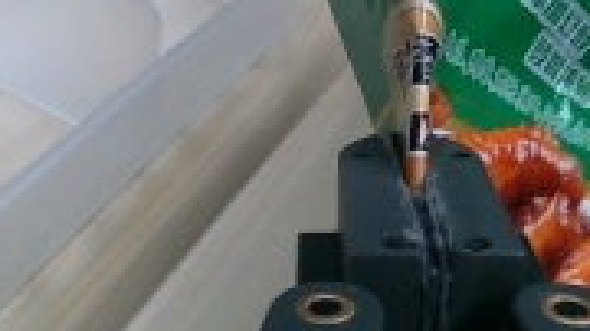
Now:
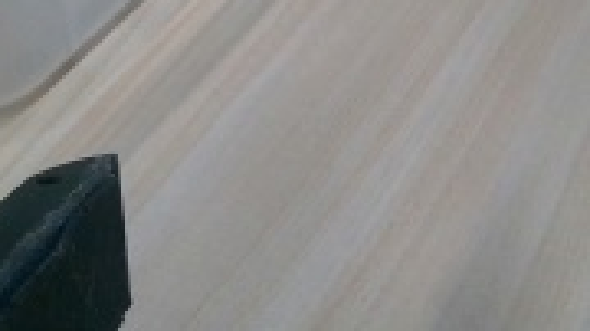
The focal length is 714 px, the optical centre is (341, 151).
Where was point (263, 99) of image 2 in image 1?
out of view
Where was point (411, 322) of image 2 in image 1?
out of view
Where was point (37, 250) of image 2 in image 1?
on the gripper
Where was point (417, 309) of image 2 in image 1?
out of view
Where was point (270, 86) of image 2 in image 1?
out of view
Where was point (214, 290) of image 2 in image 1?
out of view
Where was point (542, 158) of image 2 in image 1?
out of view
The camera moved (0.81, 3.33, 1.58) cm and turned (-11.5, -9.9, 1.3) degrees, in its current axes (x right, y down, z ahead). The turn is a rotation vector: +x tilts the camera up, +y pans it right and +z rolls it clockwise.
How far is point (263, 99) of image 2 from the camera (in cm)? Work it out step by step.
Same point in image 1: out of view, so can't triangulate
Depth by eye ≈ 18.1 cm
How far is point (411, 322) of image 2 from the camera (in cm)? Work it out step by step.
Same point in image 1: out of view, so can't triangulate
Depth by eye ≈ 15.1 cm
